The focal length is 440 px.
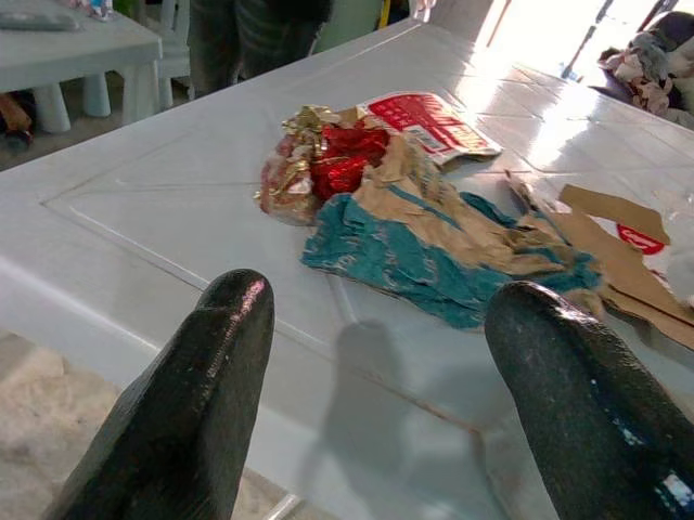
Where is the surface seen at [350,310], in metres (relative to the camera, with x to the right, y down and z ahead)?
(0.000, 0.021, 0.182)

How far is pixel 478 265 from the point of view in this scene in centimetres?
18.1

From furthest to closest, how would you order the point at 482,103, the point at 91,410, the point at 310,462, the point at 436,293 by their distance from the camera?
the point at 91,410 > the point at 482,103 > the point at 436,293 > the point at 310,462

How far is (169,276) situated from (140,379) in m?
0.107

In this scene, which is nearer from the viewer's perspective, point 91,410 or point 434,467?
point 434,467

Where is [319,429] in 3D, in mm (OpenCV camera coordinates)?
(-11, 55, 141)

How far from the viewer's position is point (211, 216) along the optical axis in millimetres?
202

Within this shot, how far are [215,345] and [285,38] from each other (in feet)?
3.107

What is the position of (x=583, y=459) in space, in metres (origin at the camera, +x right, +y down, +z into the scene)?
(0.036, 0.031, 0.067)

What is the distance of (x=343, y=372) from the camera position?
0.522 feet

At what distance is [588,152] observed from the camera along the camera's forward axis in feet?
1.524

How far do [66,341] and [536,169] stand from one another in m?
0.362

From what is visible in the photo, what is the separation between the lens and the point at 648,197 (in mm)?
410

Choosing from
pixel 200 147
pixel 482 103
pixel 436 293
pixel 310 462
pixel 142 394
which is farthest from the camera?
pixel 482 103

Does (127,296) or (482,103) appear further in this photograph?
(482,103)

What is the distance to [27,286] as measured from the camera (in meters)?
0.147

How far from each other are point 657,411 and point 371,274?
0.412ft

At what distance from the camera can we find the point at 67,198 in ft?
0.603

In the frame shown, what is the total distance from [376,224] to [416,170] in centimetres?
4.0

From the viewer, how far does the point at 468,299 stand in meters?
0.176

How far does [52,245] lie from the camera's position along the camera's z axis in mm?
163

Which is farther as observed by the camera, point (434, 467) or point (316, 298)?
point (316, 298)

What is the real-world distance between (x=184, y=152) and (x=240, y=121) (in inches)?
2.32
